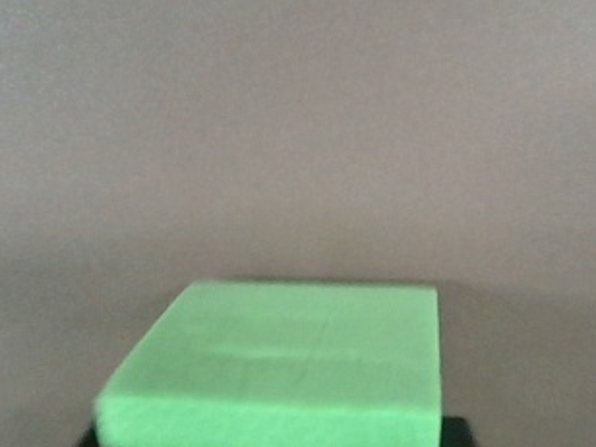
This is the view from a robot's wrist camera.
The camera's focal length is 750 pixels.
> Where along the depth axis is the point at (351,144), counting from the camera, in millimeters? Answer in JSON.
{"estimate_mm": 176}
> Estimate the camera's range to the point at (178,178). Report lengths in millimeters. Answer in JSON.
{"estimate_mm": 182}
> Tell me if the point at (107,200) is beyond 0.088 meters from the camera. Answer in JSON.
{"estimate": true}
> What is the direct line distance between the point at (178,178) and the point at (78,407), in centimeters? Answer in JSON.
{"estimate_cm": 6.8}
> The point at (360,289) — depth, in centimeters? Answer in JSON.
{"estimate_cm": 17.7}
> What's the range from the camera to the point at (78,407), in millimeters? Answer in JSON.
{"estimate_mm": 201}
